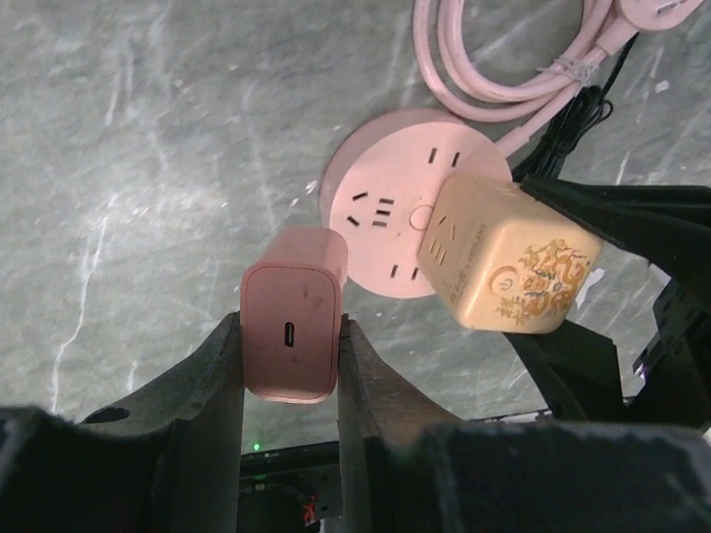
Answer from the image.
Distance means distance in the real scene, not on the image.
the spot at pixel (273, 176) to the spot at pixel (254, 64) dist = 2.2 in
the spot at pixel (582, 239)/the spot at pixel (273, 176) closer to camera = the spot at pixel (582, 239)
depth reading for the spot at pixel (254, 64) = 8.9 in
